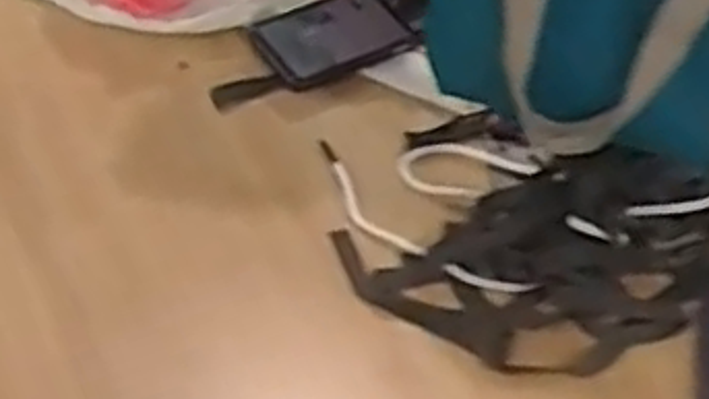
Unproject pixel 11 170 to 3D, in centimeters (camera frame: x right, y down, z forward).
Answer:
(-23.9, -2.0, 84.9)

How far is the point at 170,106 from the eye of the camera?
2.937ft

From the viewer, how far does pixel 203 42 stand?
935 millimetres

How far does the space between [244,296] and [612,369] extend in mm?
240

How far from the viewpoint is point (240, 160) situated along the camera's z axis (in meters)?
0.871

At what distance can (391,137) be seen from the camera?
88.6cm

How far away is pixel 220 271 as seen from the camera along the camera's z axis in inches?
31.88

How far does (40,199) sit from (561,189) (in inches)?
14.01

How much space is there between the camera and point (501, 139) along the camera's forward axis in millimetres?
896

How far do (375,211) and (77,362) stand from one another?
23.0 centimetres

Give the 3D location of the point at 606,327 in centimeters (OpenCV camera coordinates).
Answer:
(16.2, 8.2, 78.3)

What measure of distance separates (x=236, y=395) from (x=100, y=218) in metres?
0.171

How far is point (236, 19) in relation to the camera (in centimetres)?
94.5

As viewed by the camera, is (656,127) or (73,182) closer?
(656,127)

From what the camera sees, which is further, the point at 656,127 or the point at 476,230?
the point at 476,230

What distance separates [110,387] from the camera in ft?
2.482

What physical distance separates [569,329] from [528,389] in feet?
0.168

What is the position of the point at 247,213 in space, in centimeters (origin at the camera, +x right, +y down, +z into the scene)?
(-7.4, 1.0, 83.6)

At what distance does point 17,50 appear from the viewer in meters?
0.914
